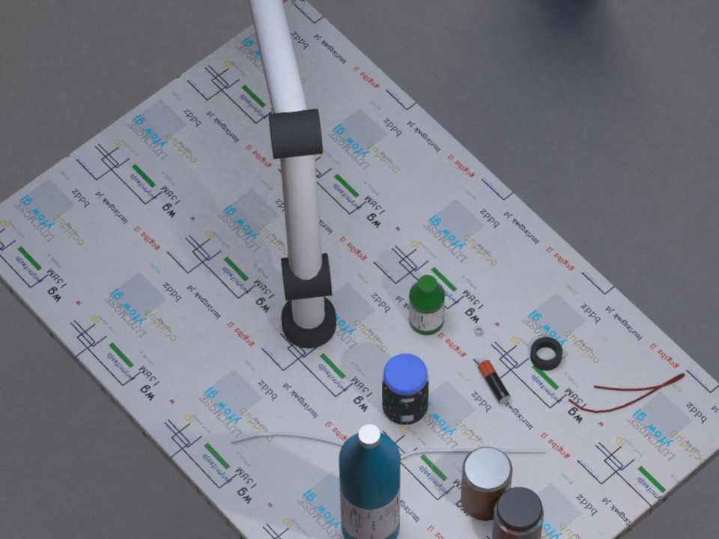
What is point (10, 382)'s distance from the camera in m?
4.872

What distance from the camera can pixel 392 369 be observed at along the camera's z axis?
12.511 feet

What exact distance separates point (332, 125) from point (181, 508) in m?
0.933

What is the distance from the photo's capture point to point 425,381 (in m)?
3.810

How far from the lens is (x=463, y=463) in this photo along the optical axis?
147.30 inches

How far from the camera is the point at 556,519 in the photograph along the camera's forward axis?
3810mm

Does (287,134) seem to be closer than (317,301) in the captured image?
Yes

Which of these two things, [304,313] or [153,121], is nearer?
[304,313]

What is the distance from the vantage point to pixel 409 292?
3.916m

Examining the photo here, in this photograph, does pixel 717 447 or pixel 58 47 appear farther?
pixel 58 47

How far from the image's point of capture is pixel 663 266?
4987mm

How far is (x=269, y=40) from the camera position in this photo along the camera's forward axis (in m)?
3.714

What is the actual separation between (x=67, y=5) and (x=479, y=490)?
1.984 metres

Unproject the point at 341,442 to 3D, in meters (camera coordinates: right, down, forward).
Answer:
(-0.028, 0.263, 3.873)

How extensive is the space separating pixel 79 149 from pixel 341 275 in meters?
0.491

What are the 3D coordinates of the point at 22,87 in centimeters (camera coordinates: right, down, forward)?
(-69.1, -37.4, 521.3)

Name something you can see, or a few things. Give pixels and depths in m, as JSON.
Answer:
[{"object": "jar", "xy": [518, 515], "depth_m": 3.696}]

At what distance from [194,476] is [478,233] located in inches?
24.15
